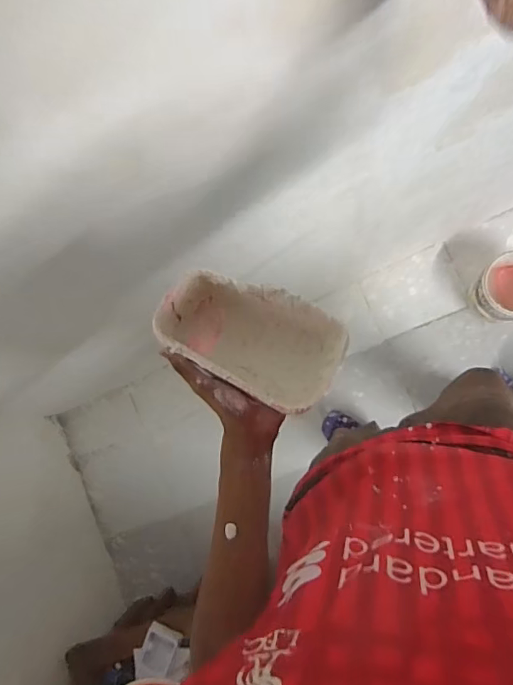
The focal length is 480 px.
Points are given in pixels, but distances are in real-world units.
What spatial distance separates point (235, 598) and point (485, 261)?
4.540 ft

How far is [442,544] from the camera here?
359 millimetres

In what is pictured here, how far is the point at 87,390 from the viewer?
5.167ft

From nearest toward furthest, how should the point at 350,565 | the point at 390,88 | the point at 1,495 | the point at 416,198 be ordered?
the point at 350,565
the point at 390,88
the point at 416,198
the point at 1,495

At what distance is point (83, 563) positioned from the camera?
1700mm

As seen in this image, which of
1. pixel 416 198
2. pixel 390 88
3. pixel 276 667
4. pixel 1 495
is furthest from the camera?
pixel 1 495

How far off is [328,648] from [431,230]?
1.459 meters

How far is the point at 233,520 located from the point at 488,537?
0.242 meters

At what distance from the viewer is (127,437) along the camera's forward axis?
1711 mm

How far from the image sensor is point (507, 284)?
1454 millimetres

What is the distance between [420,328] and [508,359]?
0.277m

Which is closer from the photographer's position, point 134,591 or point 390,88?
point 390,88

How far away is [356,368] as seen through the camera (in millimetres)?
1553

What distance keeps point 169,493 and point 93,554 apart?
0.346 meters

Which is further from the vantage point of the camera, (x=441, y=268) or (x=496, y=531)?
(x=441, y=268)

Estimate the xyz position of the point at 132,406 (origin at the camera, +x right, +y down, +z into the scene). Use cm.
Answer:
(-44.2, 23.2, 168.9)

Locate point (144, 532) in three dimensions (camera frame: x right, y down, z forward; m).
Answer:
(-0.434, 0.734, 1.796)

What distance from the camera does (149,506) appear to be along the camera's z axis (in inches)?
70.72

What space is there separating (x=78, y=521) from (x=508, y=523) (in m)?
1.616

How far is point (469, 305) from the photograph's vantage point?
1.497m

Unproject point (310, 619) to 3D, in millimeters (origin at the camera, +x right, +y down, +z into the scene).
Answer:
(33, 172, 285)

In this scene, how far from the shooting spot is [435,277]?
60.32 inches

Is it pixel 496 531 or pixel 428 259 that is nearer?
pixel 496 531
